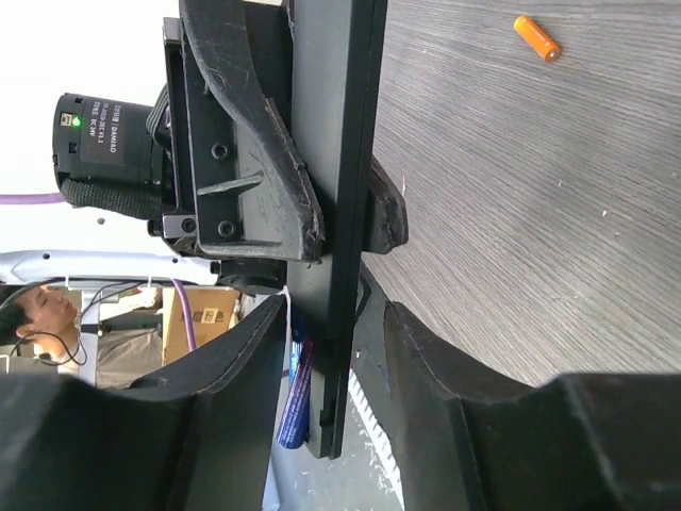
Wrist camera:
Is the orange battery positioned to the left or right of the gripper in this frame?
Right
how far in front of the tool tip is the orange battery, along the approach
Measure in m.
Approx. 0.206 meters
